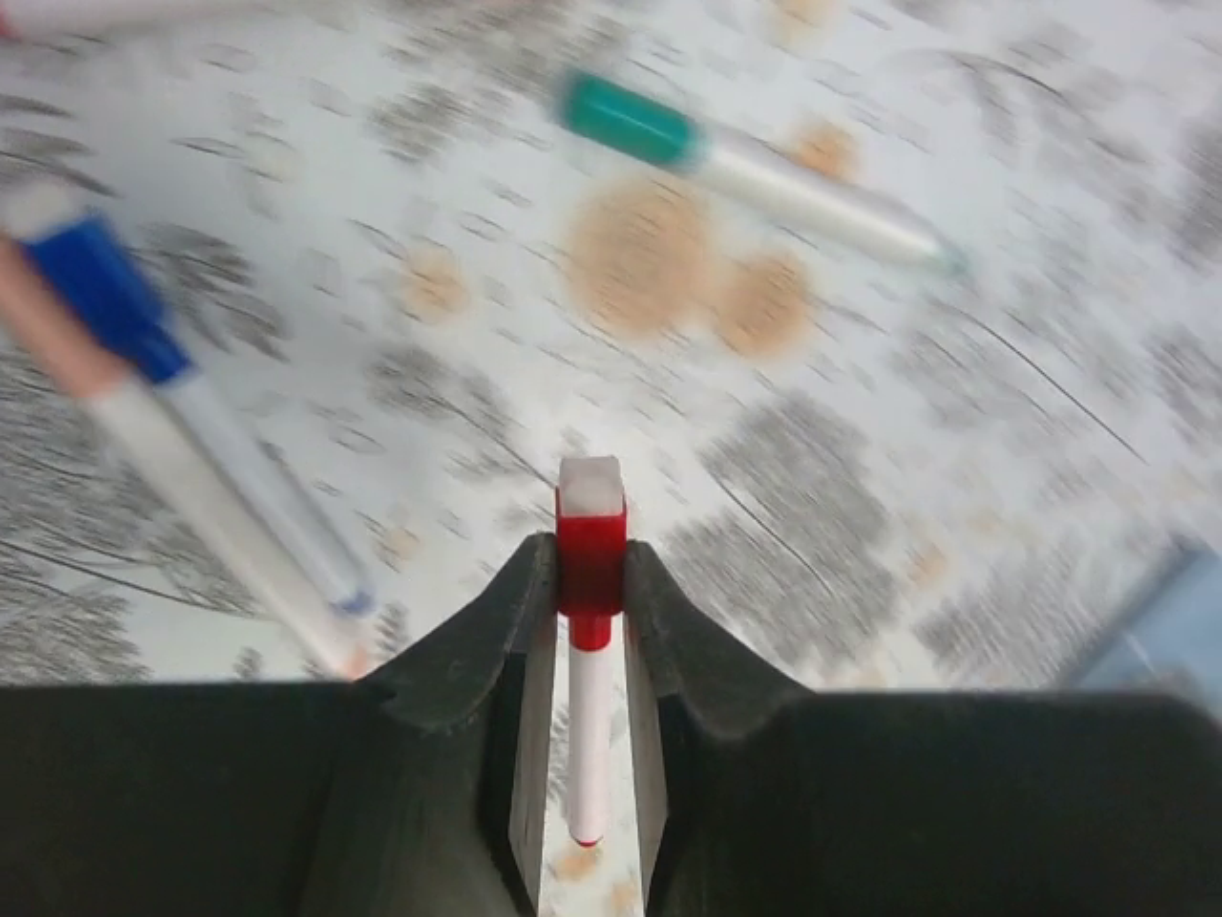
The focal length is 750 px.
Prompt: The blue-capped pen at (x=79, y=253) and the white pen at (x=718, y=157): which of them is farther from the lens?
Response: The white pen.

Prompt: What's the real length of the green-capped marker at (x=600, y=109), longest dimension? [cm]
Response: Approx. 3.1 centimetres.

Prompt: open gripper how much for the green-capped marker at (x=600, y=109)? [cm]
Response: Approx. 1.2 centimetres.

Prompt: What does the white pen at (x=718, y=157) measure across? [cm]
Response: Approx. 1.3 centimetres.

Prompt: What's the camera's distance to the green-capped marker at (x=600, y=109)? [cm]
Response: Approx. 15.3 centimetres.

